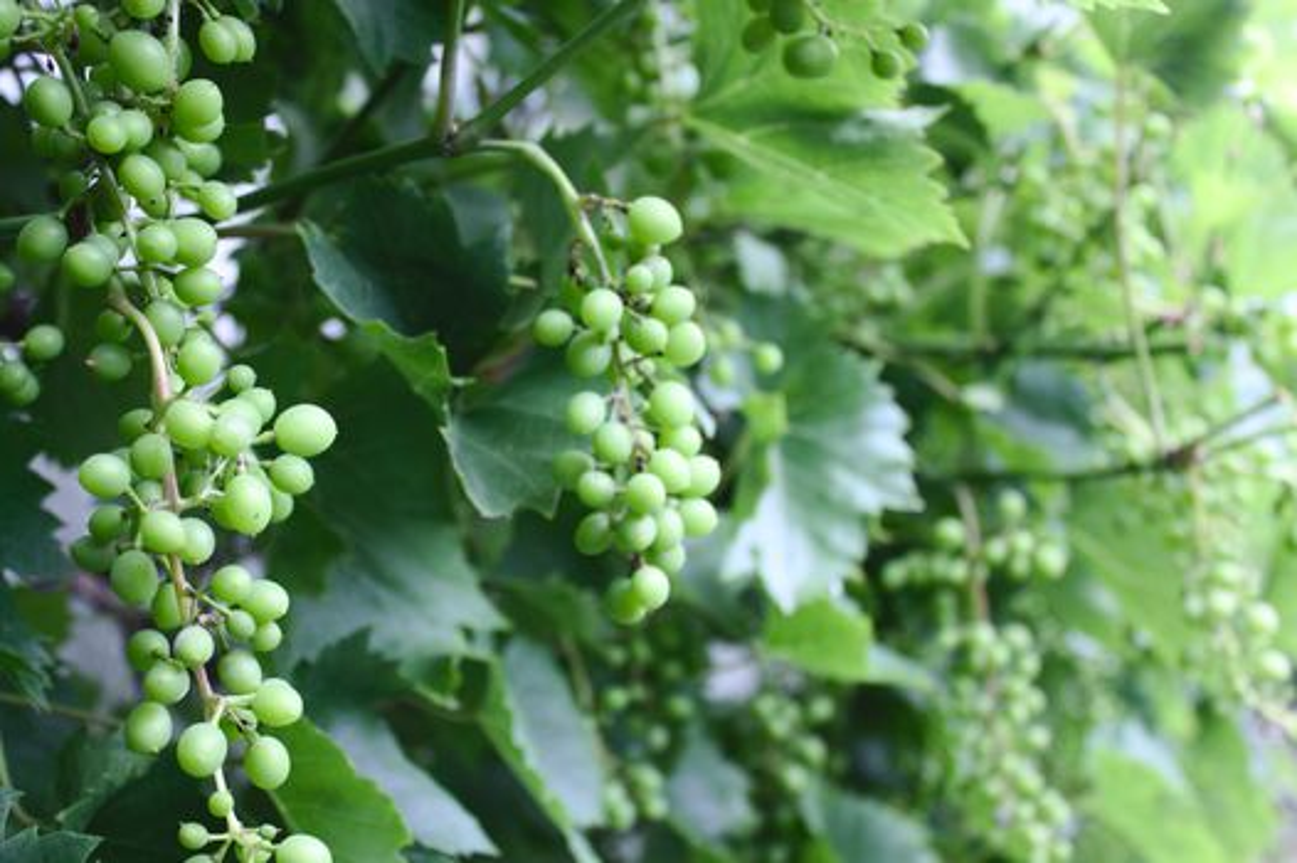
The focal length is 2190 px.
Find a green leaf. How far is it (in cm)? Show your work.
Position in the image: (819, 472)
Endpoints: (787, 610), (844, 353)
Size in the image = √((844 - 787)² + (610 - 353)²) = 263 px
Physical size ≈ 9.4 cm
Distance from the camera = focal length × physical size / size in the image = 2190 × 9.4 / 263 = 78.3 cm
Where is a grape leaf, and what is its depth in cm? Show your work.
Position in the image: (514, 440)
Endpoints: (484, 514), (546, 358)
Size in the image = √((546 - 484)² + (514 - 358)²) = 168 px
Physical size ≈ 4.5 cm
Distance from the camera = focal length × physical size / size in the image = 2190 × 4.5 / 168 = 58.7 cm
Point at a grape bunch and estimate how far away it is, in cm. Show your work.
Position in the image: (637, 410)
Endpoints: (632, 203), (642, 617)
Size in the image = √((642 - 632)² + (617 - 203)²) = 414 px
Physical size ≈ 9.9 cm
Distance from the camera = focal length × physical size / size in the image = 2190 × 9.9 / 414 = 52.4 cm
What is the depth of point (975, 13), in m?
0.883
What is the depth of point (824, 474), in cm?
79.1
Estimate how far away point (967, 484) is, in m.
0.914
